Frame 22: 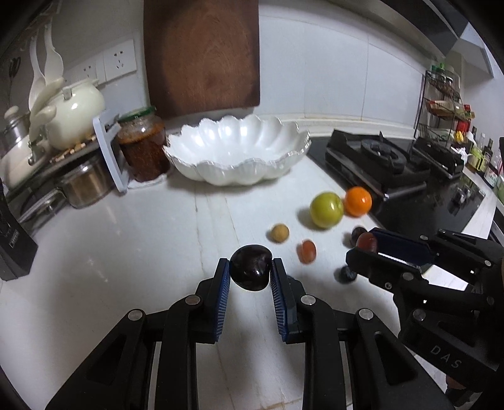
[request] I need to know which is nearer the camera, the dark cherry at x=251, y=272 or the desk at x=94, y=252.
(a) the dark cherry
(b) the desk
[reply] (a)
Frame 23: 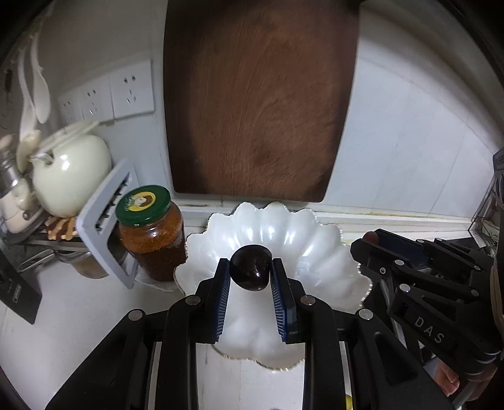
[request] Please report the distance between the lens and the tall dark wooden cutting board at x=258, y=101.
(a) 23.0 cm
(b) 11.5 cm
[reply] (a)
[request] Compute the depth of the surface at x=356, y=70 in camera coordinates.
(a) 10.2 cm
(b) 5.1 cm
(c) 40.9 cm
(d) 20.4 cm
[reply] (d)
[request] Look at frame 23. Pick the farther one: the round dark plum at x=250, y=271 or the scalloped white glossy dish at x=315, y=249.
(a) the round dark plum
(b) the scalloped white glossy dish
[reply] (b)
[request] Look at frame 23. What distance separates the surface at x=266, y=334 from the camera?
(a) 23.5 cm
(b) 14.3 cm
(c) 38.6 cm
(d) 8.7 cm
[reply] (a)
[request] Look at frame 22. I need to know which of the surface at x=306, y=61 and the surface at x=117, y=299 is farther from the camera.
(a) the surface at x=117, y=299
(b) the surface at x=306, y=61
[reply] (b)
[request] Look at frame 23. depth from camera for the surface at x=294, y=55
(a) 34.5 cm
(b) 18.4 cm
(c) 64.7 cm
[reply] (b)
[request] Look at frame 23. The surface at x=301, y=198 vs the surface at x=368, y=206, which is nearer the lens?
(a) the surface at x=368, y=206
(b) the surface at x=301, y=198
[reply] (b)
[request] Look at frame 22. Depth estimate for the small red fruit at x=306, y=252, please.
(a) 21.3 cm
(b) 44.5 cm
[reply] (a)
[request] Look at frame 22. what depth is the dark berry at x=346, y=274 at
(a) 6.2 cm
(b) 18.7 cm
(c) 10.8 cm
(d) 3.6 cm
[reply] (b)
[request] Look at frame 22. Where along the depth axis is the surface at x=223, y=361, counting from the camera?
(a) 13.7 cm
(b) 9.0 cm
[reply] (a)
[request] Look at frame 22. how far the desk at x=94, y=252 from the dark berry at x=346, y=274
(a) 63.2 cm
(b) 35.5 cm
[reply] (b)
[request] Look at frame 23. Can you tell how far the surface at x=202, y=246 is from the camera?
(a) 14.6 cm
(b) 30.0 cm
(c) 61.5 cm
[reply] (b)
